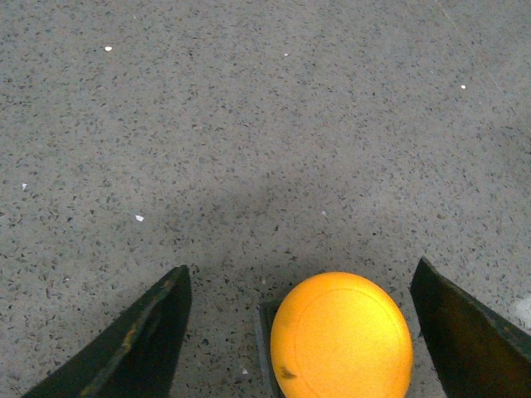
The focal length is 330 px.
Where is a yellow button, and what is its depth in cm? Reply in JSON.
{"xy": [342, 344], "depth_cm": 8.5}
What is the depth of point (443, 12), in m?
0.287
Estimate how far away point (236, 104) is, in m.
0.206
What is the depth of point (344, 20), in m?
0.259
